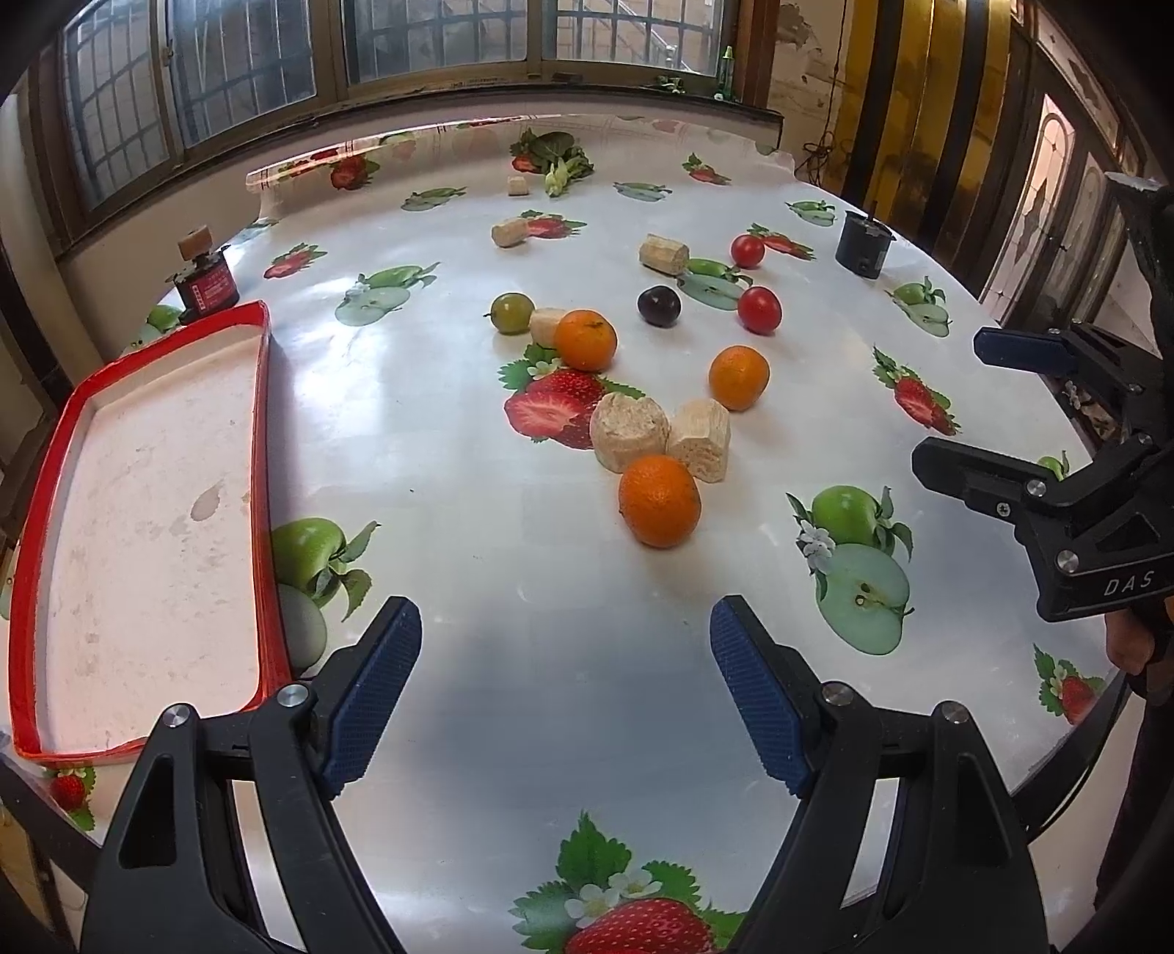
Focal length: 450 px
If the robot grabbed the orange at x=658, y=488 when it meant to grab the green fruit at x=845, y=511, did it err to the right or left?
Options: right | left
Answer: left
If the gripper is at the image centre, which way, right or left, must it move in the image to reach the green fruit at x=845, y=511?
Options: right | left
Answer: right
